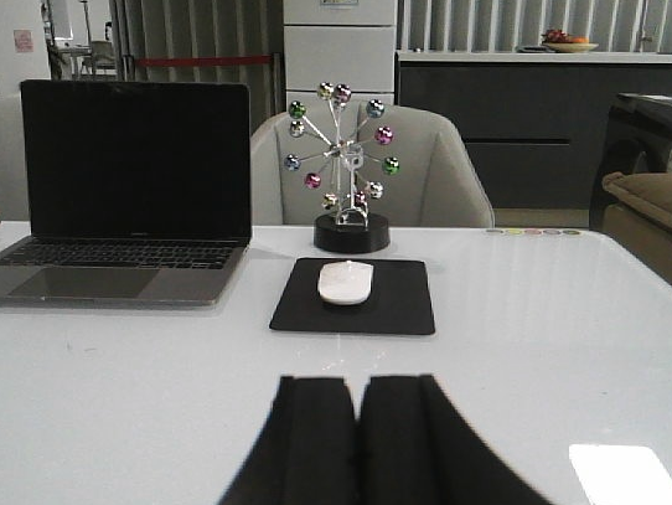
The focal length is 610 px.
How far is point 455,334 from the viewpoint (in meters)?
0.59

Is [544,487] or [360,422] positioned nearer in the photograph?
[360,422]

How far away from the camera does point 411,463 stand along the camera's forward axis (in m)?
0.09

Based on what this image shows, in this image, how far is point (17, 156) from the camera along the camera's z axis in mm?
1202

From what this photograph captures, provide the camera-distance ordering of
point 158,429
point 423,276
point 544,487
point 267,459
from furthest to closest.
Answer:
1. point 423,276
2. point 158,429
3. point 544,487
4. point 267,459

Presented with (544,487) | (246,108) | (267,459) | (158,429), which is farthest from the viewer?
(246,108)

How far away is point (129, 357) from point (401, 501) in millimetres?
503

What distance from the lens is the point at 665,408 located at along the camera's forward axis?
0.47 metres

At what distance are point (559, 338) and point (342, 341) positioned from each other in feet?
0.68

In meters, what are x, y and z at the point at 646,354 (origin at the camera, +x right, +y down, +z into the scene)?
(0.283, 0.093, 0.555)

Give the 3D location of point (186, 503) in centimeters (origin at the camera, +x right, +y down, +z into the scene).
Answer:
(-9.2, 15.4, 38.0)

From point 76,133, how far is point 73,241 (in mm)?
142

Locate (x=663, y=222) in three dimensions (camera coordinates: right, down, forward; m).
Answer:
(0.744, -0.067, 1.384)

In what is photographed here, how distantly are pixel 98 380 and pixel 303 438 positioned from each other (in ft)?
1.52

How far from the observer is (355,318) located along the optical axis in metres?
0.62

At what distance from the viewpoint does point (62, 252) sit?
0.78 meters

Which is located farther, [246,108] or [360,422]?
[246,108]

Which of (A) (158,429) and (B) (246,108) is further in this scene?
(B) (246,108)

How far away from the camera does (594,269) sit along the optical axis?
75.1 cm

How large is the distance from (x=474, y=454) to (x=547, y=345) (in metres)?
0.51

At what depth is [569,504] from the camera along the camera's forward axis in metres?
0.38

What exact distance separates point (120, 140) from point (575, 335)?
0.61 meters

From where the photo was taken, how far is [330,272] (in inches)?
26.54
